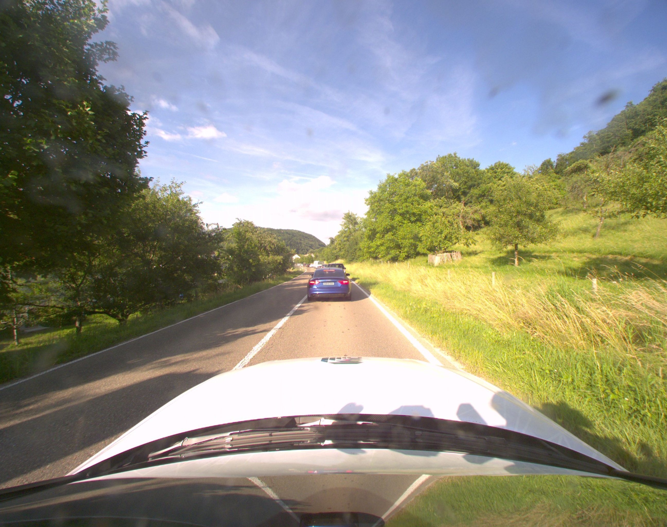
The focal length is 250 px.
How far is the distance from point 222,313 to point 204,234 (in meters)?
5.73

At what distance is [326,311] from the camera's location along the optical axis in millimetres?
7887

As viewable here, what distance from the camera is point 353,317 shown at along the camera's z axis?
7178mm

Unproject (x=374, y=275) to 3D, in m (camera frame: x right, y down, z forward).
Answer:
(3.23, 1.23, 22.45)

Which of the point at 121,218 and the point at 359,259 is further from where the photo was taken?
the point at 359,259

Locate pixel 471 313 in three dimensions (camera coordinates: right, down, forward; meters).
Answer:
(3.37, 1.29, 6.32)

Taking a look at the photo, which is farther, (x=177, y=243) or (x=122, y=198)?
(x=177, y=243)

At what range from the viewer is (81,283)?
9.61 meters

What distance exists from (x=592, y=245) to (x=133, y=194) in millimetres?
22037

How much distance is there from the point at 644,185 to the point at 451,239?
16.7 m

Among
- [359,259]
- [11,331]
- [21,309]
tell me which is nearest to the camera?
[21,309]

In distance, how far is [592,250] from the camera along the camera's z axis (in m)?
14.7

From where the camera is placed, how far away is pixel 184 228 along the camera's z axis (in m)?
9.47

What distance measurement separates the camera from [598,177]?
6825mm

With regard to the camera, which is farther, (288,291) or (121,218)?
(288,291)

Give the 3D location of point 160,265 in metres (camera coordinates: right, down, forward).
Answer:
(-7.37, 0.15, 10.38)

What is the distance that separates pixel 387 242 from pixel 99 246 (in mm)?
26081

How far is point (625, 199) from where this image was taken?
6709 mm

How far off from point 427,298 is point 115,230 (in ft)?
30.0

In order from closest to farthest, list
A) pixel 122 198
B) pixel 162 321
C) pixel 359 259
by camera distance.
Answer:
pixel 122 198 → pixel 162 321 → pixel 359 259

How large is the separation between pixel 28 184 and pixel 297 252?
34.2 m

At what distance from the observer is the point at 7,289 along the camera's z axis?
5681 millimetres

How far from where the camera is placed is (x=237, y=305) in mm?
9540
